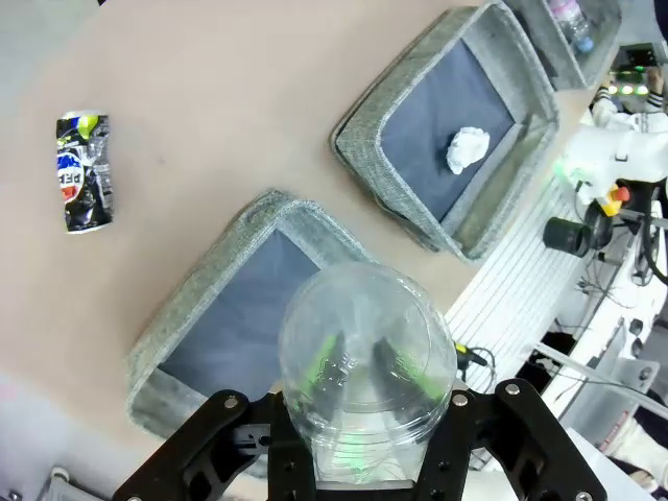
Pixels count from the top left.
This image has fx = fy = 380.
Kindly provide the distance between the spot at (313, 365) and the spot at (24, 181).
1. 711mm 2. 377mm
2.
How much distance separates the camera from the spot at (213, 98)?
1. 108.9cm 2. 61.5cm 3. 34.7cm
3.
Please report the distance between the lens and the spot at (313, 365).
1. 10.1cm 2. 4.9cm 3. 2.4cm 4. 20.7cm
1.
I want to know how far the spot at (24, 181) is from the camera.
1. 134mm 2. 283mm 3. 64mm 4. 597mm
2.
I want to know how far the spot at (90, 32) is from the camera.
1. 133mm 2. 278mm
2.
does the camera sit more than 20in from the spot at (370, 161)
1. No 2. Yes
1.
